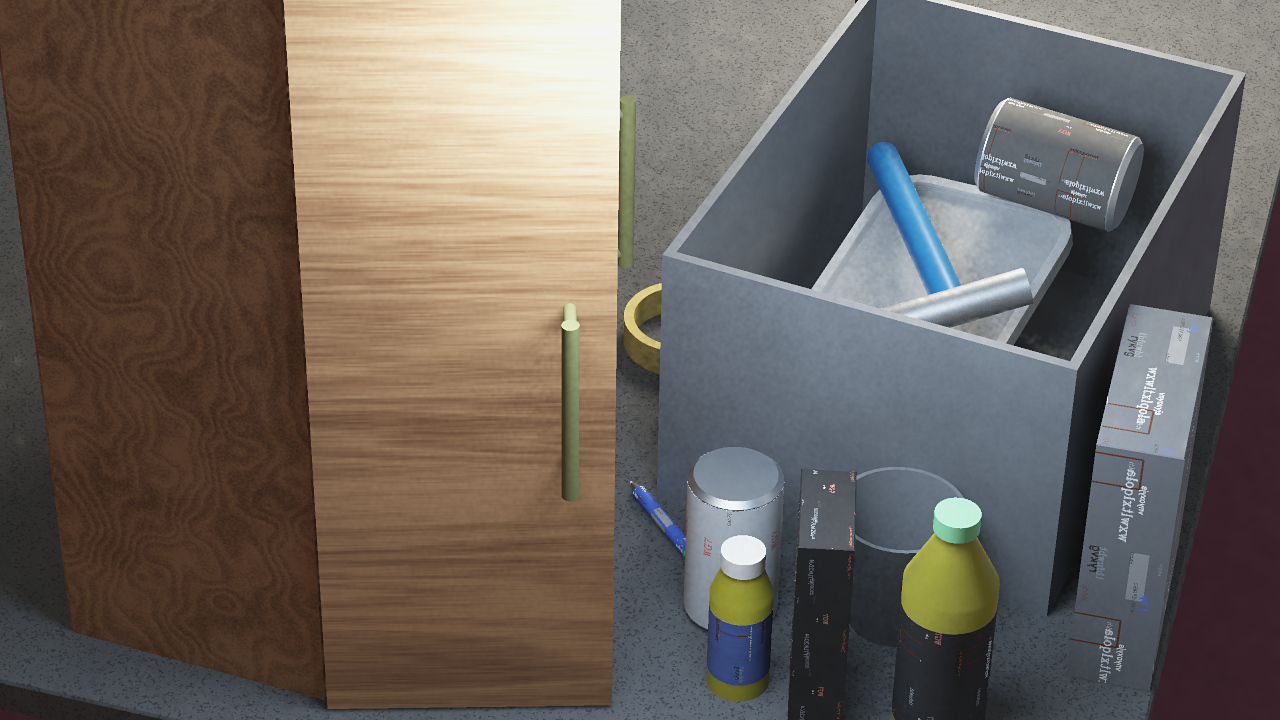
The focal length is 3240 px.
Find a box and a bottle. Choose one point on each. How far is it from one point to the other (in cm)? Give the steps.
Box: at (822, 594), depth: about 209.6 cm
Bottle: at (946, 622), depth: about 208.8 cm
Offset in the image plane: about 8.1 cm
Depth offset = 209.6 - 208.8 = 0.8 cm
Distance = sqrt(offset in the image plane^2 + depth offset^2) = sqrt(8.1^2 + 0.8^2) = 8.1 cm
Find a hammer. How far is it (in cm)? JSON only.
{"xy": [933, 259], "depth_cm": 233.5}
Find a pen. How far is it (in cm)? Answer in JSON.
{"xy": [659, 516], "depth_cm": 234.0}
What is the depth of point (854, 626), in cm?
225.8
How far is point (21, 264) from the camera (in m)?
2.587
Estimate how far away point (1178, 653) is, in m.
3.416
